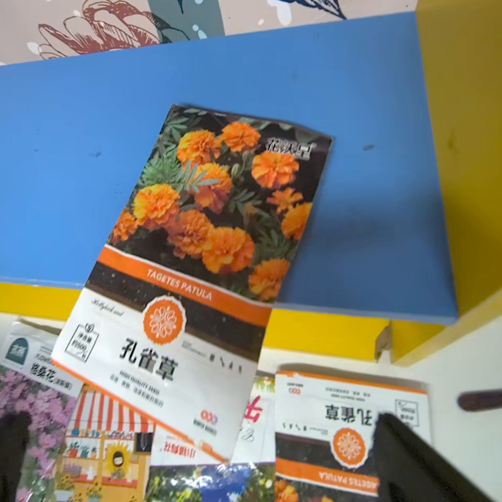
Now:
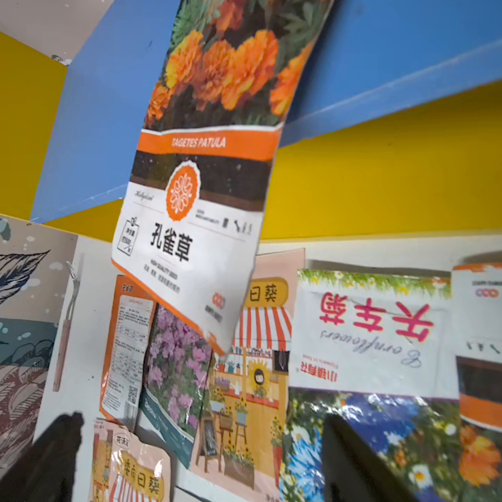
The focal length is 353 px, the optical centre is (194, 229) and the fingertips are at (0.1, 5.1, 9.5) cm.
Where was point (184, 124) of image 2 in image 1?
[160, 261]
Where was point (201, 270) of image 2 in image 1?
[187, 391]
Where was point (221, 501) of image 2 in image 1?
out of view
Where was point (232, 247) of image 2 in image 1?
[222, 379]
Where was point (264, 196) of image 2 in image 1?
[254, 349]
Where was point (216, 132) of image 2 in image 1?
[202, 285]
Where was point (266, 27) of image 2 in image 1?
[244, 229]
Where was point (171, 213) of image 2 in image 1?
[150, 336]
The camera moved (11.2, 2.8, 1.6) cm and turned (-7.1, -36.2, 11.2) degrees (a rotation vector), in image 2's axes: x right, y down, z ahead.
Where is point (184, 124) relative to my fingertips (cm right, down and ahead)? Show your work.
In image 1: (160, 261)
Lens distortion: small
With the camera's turn undone = (160, 261) rotated by (7.1, 36.2, -11.2) degrees = (406, 200)
Parallax in x = 406 - 184 = 222 px
Pixels from centre = 406 - 194 = 212 px
Depth = (focal length * move right - pixels from centre * move ahead) / parallax = (353 * 11.2 - 212 * 1.6) / 222 = (3953.6 - 339.2) / 222 = 3614.4 / 222 = 16.3 cm
Right of the camera ~ -0.5 cm
Down from the camera ~ -4.5 cm
Offset = (right, down, depth) - fingertips = (-0.5, -4.5, 16.3) - (0.1, 5.1, 9.5) = (-0.6, -9.6, 6.8) cm
If I closed now, would that point be between the fingertips? no
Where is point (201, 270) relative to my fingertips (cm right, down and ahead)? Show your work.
In image 1: (187, 391)
Lens distortion: small
With the camera's turn undone = (187, 391) rotated by (7.1, 36.2, -11.2) degrees = (471, 345)
Parallax in x = 471 - 201 = 270 px
Pixels from centre = 471 - 194 = 277 px
Depth = (focal length * move right - pixels from centre * move ahead) / parallax = (353 * 11.2 - 277 * 1.6) / 270 = (3953.6 - 443.2) / 270 = 3510.4 / 270 = 13.0 cm
Right of the camera = (x - centre x) * depth / focal length = (201 - 194) * 13.0 / 353 = 0.3 cm
Down from the camera = (y - centre y) * depth / focal length = (270 - 229) * 13.0 / 353 = 1.5 cm
Offset = (right, down, depth) - fingertips = (0.3, 1.5, 13.0) - (0.1, 5.1, 9.5) = (0.2, -3.6, 3.5) cm
If I closed now, would that point be between the fingertips? no
